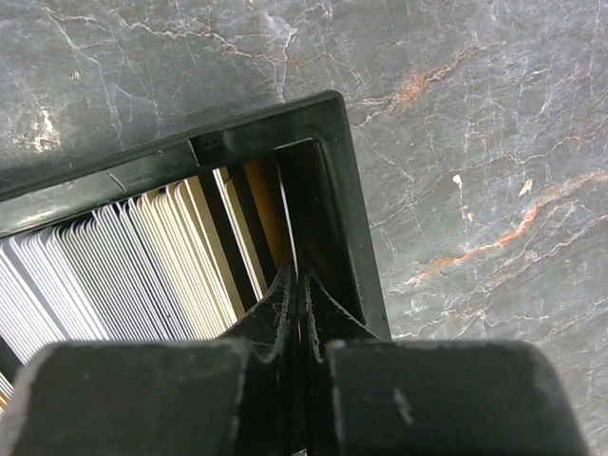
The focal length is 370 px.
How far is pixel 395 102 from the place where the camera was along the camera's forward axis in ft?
0.579

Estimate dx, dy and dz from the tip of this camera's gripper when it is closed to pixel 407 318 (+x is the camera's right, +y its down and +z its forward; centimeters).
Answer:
(6.6, 3.7, 7.6)

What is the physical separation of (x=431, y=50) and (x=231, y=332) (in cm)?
15.8

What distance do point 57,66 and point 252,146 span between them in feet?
0.308

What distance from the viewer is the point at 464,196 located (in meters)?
0.205

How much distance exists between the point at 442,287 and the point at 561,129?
11.1 cm

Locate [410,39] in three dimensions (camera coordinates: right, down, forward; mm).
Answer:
(49, -86, 168)

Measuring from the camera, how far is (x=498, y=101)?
0.625ft

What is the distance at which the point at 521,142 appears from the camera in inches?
7.98

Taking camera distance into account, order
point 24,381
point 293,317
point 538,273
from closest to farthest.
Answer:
1. point 24,381
2. point 293,317
3. point 538,273

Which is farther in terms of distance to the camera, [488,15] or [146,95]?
[488,15]

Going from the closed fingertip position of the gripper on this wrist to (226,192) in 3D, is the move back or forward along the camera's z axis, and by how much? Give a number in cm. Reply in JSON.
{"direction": "back", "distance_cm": 2.0}

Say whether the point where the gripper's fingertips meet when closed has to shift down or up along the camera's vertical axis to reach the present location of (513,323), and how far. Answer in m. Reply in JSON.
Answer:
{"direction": "down", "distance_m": 0.047}

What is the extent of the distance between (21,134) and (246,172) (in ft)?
0.299

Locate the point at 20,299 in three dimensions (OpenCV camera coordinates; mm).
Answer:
(-91, 23, 119)

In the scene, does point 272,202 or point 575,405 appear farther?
point 575,405

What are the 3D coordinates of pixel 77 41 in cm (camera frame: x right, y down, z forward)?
(-8.4, -7.0, 13.7)

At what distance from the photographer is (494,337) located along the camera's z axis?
252 millimetres

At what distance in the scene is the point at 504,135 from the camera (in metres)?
0.198

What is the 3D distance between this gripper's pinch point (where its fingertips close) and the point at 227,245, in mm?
31

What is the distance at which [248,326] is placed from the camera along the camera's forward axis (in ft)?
0.283

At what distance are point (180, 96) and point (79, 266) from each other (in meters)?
0.077

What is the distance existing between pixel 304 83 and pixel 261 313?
0.109 meters

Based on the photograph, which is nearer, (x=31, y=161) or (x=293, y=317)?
(x=293, y=317)

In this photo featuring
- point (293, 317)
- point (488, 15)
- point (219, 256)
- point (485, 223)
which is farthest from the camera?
point (485, 223)

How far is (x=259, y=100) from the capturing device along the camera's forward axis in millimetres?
161

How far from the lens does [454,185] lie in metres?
0.201
